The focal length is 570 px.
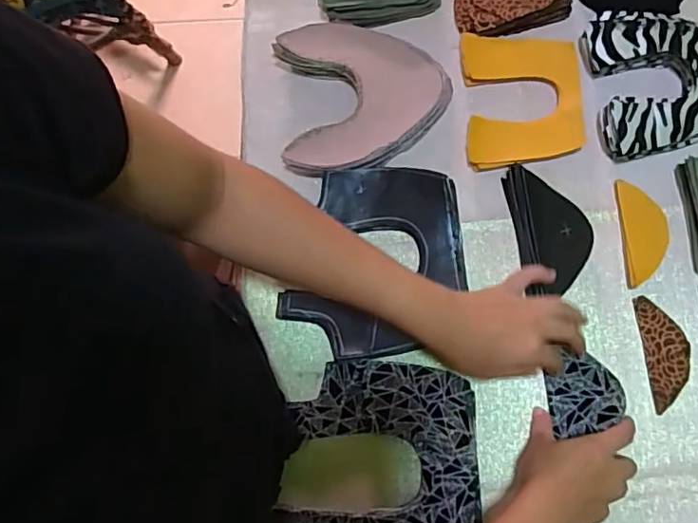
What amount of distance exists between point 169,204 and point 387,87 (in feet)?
1.016

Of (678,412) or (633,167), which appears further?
(633,167)

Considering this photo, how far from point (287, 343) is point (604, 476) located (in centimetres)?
31.2

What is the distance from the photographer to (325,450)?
1.886ft

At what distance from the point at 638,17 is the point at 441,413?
1.518 ft

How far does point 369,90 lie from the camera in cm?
58.6

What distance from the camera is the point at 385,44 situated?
601 millimetres

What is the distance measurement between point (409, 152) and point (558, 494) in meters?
0.362

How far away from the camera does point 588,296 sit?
542mm

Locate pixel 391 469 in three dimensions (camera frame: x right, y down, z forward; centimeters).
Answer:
(4.4, 19.4, 55.7)

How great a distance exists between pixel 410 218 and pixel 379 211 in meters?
0.034

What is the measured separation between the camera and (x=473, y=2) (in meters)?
0.618

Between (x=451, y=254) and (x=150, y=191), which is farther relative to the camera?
(x=451, y=254)

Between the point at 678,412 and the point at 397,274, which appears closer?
the point at 397,274

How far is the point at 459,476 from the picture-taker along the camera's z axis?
511 mm

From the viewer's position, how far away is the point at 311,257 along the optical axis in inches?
16.91

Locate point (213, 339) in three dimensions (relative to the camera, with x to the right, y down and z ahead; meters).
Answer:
(-0.109, 0.062, 0.501)

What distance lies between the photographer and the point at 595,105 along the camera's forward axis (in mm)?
608

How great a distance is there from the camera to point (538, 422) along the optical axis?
517 mm

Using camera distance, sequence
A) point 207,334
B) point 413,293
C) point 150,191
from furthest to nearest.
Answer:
point 207,334, point 413,293, point 150,191

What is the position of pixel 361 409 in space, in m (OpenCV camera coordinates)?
(0.015, 0.135, 0.546)

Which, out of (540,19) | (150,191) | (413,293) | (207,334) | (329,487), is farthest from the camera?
(540,19)

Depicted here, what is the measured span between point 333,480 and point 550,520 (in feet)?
0.695
